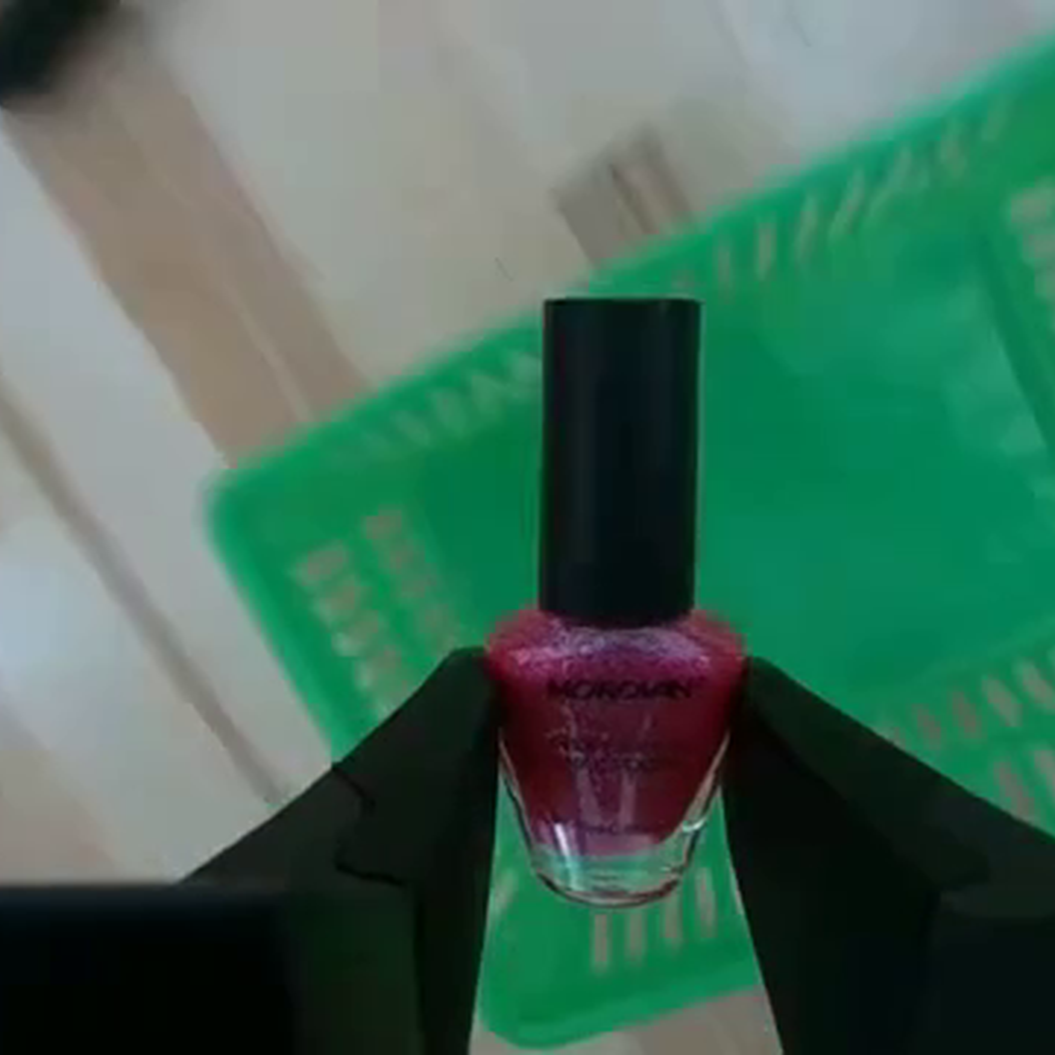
Query: How long is the dark cap in actual size, in mm? Just the number.
Result: 29
Query: Distance from camera: which is greater, the red bottle or the basket?
Result: basket
Query: What gripper opening do I need for the dark cap, in mm? Just the number.
Result: 14
